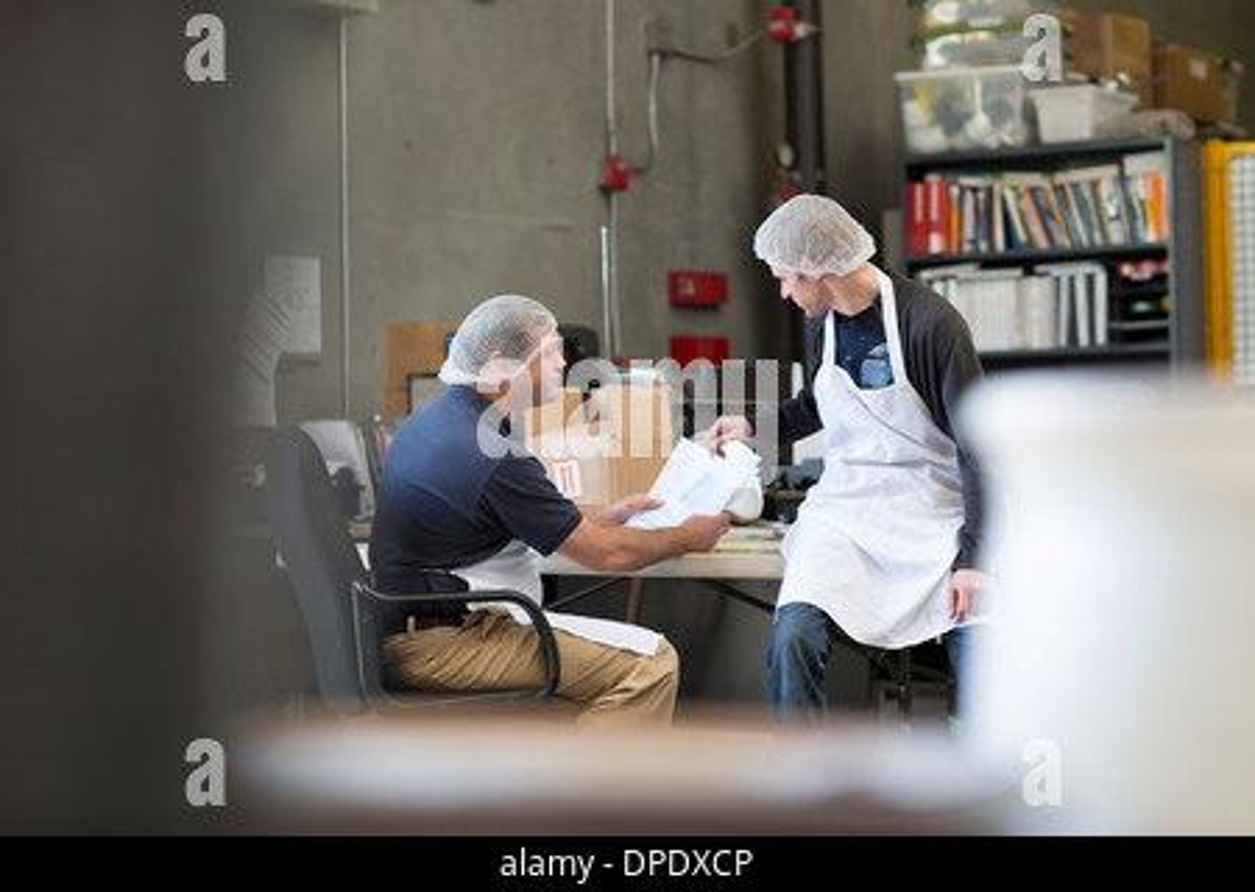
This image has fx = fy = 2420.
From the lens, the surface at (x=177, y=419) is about 8 feet away.
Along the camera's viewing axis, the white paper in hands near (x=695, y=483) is 15 feet out.
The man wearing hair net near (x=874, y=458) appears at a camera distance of 15 feet.
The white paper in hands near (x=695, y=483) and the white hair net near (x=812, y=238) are 2 feet apart.
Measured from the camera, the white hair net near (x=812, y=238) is 14 feet away.
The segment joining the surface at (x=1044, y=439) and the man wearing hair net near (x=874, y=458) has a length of 7 feet.
